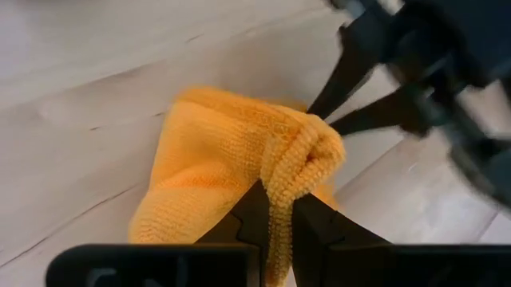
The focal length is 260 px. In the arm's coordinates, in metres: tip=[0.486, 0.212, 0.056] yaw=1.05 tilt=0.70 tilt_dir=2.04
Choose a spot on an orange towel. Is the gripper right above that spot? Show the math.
Orange towel: pixel (297, 155)
Going straight down, the gripper lands at: (278, 188)
Offset right in the picture ≈ -0.003 m
Offset up in the picture ≈ 0.011 m
Picture right, in the arm's axes = (cos(yaw), sin(yaw)) = (cos(1.05), sin(1.05)) = (0.498, 0.867)
Picture up, in the arm's axes = (-sin(yaw), cos(yaw)) = (-0.867, 0.498)
Move = offset right × picture right + offset up × picture up = -0.003 × (0.498, 0.867) + 0.011 × (-0.867, 0.498) = (-0.011, 0.003) m
Target = tip + move = (0.486, 0.212) + (-0.011, 0.003) = (0.475, 0.215) m
Length of the move = √((-0.011)² + 0.003²) = 0.011 m
Lined up (within 0.02 m)? 0.011 < 0.02, so yes
